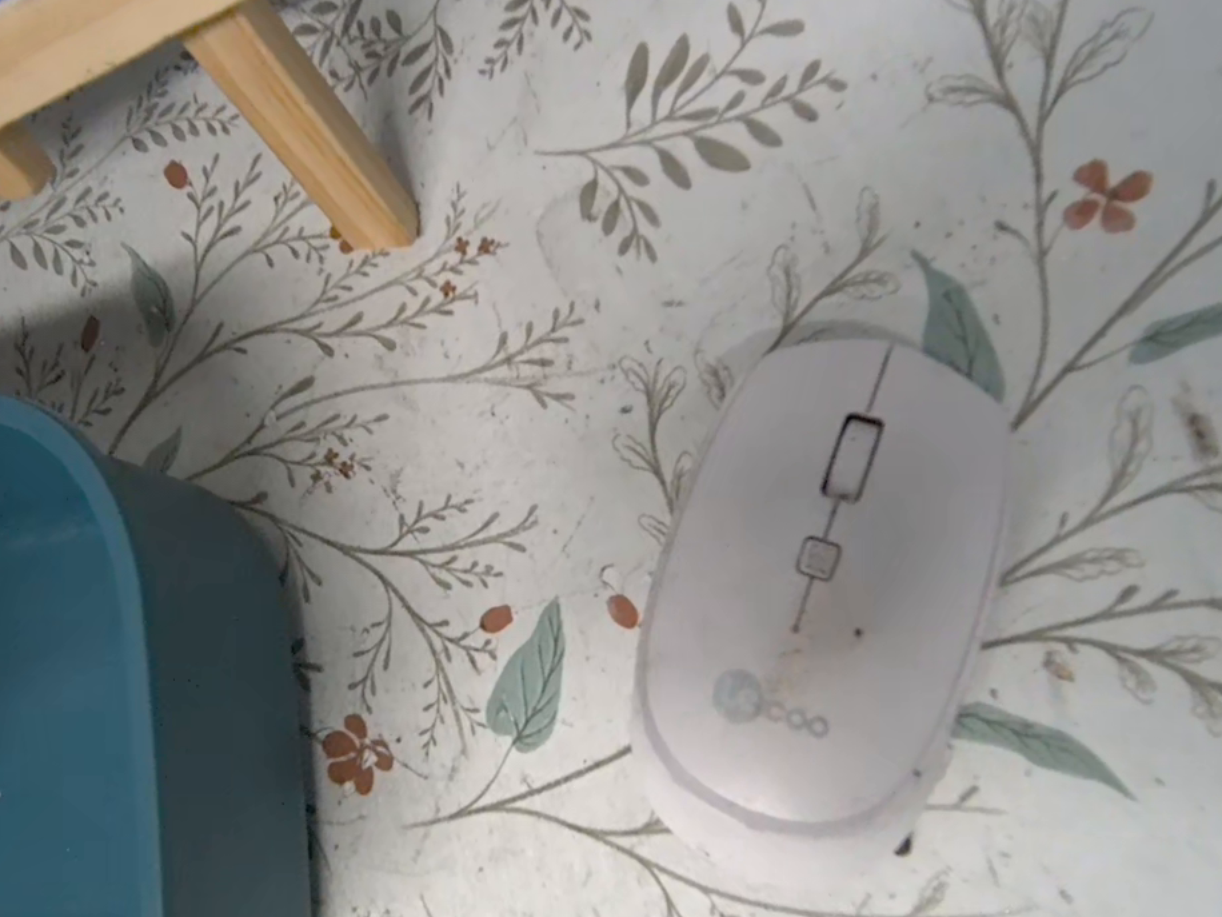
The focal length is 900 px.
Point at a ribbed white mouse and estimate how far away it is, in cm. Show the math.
Position in the image: (829, 569)
Opposite edges: (745, 872), (890, 344)
Size in the image = √((890 − 745)² + (872 − 344)²) = 548 px
Real size ≈ 9.7 cm
Depth = focal length × real size / size in the image = 900 × 9.7 / 548 = 15.9 cm
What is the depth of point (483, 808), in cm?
21.2
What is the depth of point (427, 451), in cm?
22.3
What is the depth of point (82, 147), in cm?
27.3
